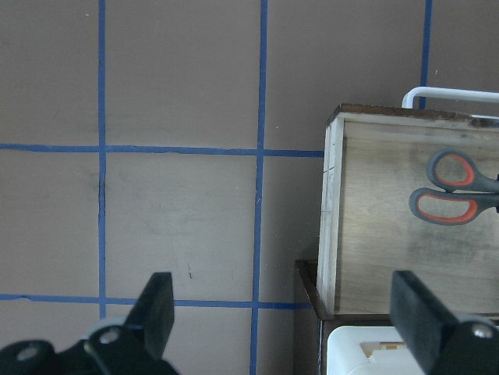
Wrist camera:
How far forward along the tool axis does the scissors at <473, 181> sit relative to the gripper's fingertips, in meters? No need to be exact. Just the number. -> 0.29
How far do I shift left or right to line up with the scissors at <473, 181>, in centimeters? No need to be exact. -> right 24
